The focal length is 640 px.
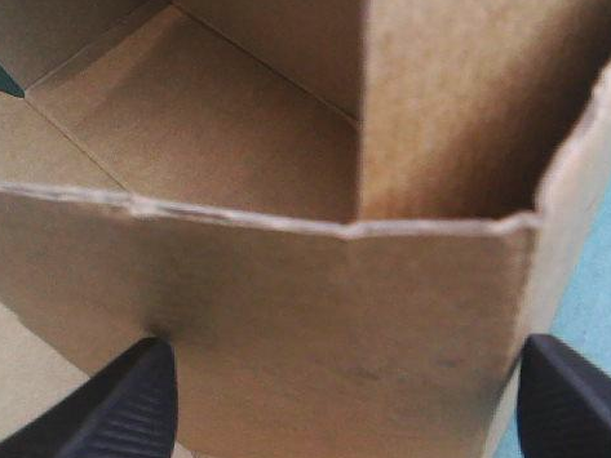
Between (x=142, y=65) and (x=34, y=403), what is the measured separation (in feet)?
0.589

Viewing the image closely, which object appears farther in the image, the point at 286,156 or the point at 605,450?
the point at 286,156

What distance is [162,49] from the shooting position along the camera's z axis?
0.349 meters

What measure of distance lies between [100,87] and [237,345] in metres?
0.259

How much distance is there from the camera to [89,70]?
13.74 inches

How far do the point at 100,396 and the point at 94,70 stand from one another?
289 millimetres

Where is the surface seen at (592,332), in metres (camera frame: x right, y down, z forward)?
(0.109, 0.039, 0.240)

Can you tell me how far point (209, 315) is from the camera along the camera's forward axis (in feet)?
0.373

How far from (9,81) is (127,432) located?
0.307 metres

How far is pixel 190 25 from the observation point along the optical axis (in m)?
0.353

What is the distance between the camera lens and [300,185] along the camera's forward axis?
297 mm

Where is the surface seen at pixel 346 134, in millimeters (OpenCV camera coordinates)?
(20, -46, 306)

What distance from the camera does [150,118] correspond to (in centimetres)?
32.8

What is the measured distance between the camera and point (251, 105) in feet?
1.060

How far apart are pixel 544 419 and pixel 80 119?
291 millimetres

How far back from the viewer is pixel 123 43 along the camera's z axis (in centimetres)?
35.5

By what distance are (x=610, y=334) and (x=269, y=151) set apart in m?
0.169

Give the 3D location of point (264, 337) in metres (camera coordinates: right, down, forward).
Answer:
(-0.007, 0.020, 0.116)

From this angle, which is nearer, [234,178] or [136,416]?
[136,416]

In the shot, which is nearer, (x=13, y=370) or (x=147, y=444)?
(x=147, y=444)

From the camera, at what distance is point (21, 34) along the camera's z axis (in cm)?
32.8
